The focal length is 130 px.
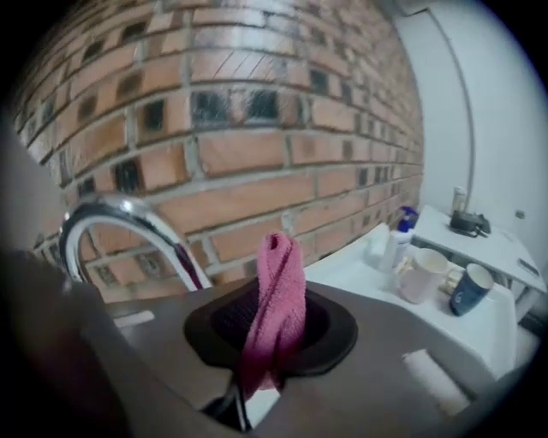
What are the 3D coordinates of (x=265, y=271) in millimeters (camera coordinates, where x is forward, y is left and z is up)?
(88, 6, -40)

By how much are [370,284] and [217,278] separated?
0.33 m

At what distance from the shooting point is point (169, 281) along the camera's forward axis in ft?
0.52

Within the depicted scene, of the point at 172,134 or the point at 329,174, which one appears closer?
the point at 172,134

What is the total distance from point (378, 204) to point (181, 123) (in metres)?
0.50

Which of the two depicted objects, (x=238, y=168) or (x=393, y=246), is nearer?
(x=238, y=168)

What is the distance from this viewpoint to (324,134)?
0.626ft

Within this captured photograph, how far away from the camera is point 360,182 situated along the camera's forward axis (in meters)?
0.27

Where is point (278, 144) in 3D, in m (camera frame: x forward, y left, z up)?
(0.167, -0.006, 0.100)

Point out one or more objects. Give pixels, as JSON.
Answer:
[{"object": "faucet", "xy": [128, 210]}]

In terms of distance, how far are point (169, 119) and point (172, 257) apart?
151 mm

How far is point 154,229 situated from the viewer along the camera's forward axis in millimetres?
73

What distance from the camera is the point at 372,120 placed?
0.23m

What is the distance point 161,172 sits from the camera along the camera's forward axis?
0.393 feet

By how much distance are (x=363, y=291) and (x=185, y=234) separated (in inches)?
14.03

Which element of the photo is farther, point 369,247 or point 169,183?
point 369,247

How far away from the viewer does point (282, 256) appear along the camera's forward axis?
9.5 cm

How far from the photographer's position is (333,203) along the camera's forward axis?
249 millimetres
